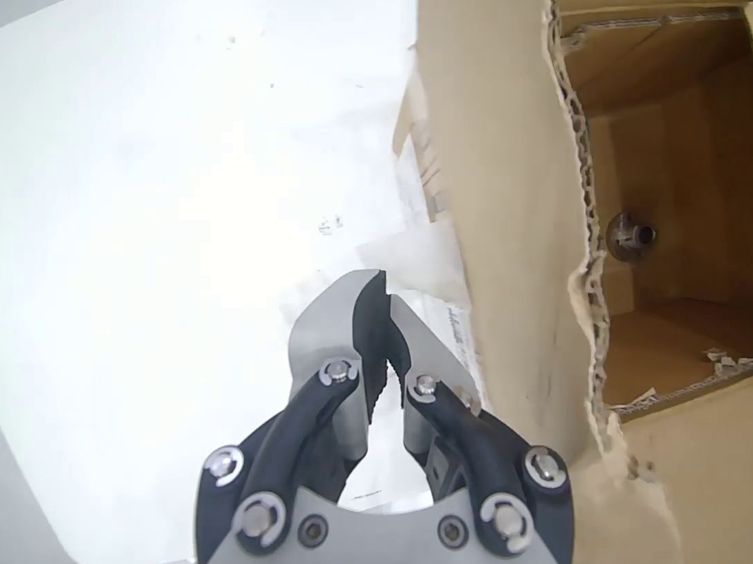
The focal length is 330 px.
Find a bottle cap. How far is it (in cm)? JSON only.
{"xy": [628, 236], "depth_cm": 33.3}
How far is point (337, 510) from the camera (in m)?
0.062
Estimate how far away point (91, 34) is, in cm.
28.2
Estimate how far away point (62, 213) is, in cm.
30.0
